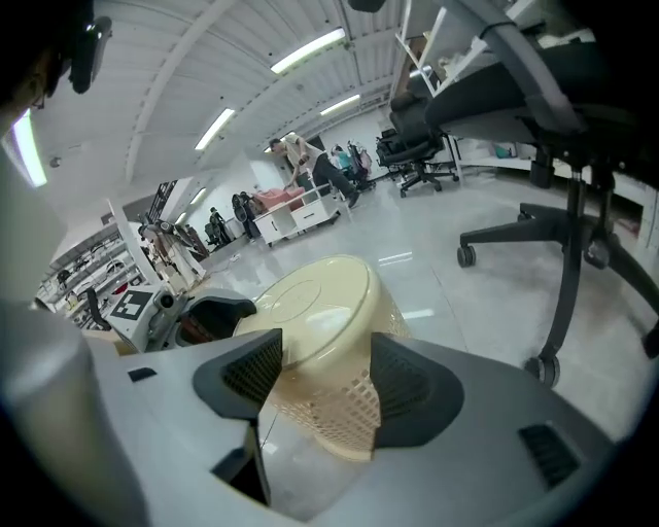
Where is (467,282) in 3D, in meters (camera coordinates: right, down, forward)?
(0.409, 0.073, 0.353)

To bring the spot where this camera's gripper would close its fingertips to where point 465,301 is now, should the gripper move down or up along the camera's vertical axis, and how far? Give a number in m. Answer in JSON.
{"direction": "down", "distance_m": 0.060}

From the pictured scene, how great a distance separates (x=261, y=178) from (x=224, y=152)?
1.433 metres

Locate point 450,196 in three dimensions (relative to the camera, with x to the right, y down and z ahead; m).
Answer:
(1.001, -0.492, 1.005)

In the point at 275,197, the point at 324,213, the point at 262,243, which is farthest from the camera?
the point at 262,243

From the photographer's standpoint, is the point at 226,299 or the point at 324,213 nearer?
the point at 226,299

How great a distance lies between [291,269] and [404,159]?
1461 mm

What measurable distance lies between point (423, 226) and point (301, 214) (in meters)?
1.298

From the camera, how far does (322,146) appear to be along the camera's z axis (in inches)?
198.84

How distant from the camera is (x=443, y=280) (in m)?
0.408

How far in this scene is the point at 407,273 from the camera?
51.6 centimetres

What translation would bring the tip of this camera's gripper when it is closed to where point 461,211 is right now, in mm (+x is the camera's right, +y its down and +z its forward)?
(802, -321, 613)

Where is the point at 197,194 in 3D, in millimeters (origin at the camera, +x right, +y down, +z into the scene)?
(-5043, -2472, 4787)

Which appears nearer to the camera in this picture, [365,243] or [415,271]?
[415,271]

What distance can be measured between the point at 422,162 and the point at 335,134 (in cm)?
490.0

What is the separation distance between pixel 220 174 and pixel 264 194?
3.922 metres

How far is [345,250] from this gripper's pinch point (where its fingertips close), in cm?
85.4

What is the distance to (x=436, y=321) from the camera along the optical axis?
31.3 cm

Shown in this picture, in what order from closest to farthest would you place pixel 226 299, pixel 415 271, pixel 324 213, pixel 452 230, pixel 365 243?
1. pixel 226 299
2. pixel 415 271
3. pixel 452 230
4. pixel 365 243
5. pixel 324 213

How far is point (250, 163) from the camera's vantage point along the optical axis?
4328 millimetres

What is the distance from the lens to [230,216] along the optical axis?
537.1 centimetres

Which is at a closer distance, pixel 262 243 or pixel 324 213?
pixel 324 213

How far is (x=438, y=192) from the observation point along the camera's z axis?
119.7cm

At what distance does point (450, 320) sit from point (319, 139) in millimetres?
6493

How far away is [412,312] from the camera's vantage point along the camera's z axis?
372 mm

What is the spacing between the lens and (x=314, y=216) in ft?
5.496

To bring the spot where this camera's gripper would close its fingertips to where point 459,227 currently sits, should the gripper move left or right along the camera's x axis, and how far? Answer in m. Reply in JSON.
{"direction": "right", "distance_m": 0.642}
